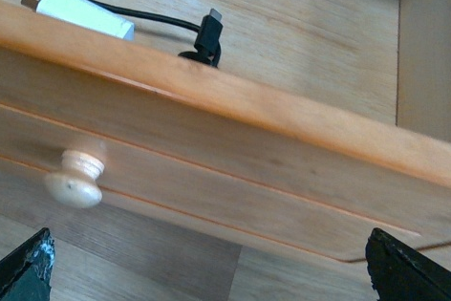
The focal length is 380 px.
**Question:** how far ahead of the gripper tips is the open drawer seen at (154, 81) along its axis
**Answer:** 1.9 cm

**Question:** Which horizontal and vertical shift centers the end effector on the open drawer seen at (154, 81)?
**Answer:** left 1.3 cm, then up 3.6 cm

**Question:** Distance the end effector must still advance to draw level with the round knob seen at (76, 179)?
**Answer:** 4.8 cm

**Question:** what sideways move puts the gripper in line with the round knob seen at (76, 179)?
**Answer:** left 4.6 cm

